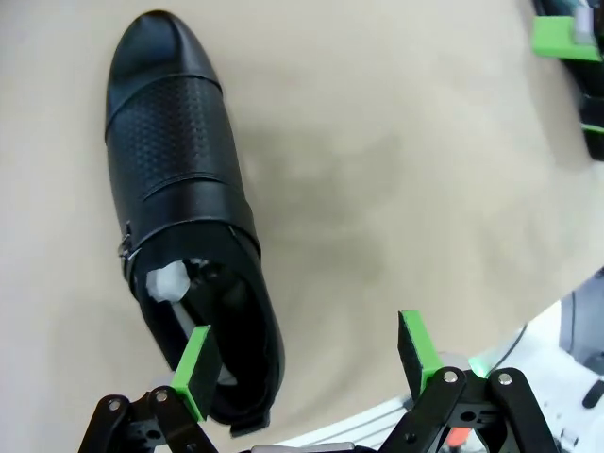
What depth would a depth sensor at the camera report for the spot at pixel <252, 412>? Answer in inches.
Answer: 7 inches
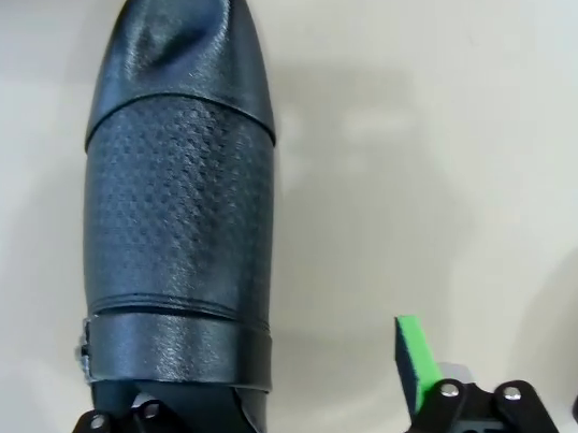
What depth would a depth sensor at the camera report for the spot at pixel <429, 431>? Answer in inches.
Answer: 3 inches
